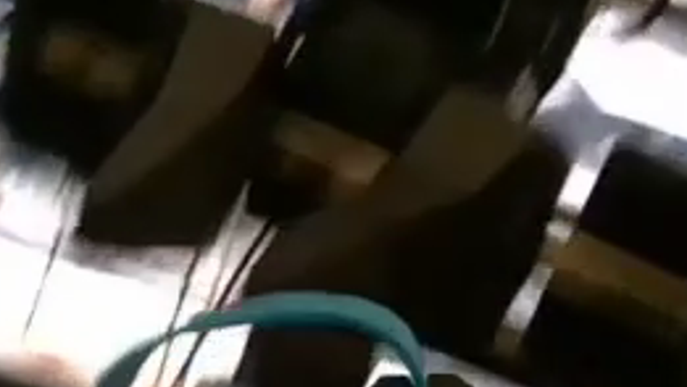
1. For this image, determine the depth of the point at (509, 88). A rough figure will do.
The range from the camera to the point at (509, 88) is 214mm.
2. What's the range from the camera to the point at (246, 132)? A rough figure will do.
In this image, the depth of the point at (246, 132) is roughly 194mm.
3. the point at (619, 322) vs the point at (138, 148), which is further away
Between the point at (619, 322) and the point at (138, 148), the greater distance from the camera belongs to the point at (619, 322).
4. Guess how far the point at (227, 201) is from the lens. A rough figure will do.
Relative to the camera, the point at (227, 201) sits at a depth of 195mm.
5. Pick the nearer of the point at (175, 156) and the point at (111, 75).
Of the point at (175, 156) and the point at (111, 75), the lower depth value goes to the point at (175, 156).
